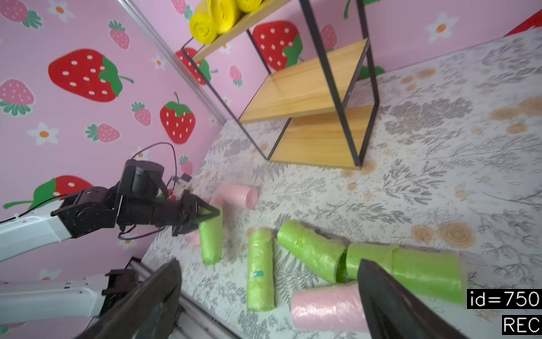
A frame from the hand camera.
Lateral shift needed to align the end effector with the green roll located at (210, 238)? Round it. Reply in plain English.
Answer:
It's 14 centimeters left.
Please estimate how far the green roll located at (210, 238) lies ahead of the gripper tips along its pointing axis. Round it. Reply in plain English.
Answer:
The green roll located at (210, 238): 26 centimeters.
